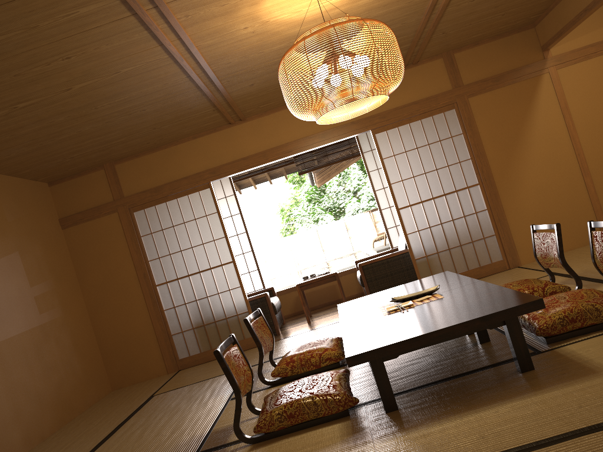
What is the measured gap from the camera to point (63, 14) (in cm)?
278

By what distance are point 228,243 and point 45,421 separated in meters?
2.49

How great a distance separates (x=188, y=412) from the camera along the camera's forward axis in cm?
395

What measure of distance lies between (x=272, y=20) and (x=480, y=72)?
3063mm

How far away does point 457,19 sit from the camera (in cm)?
481

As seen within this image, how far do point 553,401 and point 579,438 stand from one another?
0.36 metres

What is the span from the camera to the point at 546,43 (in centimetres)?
559

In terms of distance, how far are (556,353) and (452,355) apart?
67 cm

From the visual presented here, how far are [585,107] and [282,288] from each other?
15.7ft

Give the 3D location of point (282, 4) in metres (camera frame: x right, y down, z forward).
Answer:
(-0.12, -1.53, 3.44)

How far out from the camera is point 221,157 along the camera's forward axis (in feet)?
19.4

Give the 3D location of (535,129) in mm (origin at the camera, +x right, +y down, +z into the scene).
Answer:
(2571, -1179, 5735)

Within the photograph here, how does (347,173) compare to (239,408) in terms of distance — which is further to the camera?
(347,173)

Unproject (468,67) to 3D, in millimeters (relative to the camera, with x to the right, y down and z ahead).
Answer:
(1846, -1863, 5772)

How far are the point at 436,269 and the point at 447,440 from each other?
6793 millimetres

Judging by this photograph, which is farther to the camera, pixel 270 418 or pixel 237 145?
pixel 237 145

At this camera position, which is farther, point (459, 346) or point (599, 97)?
point (599, 97)

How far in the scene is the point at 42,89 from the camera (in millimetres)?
3571

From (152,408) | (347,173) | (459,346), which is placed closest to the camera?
(459,346)

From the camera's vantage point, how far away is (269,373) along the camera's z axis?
14.3 feet

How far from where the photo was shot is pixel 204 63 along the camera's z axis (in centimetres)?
396

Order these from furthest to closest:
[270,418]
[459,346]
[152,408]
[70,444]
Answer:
[152,408] → [70,444] → [459,346] → [270,418]

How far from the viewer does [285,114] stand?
5870 millimetres
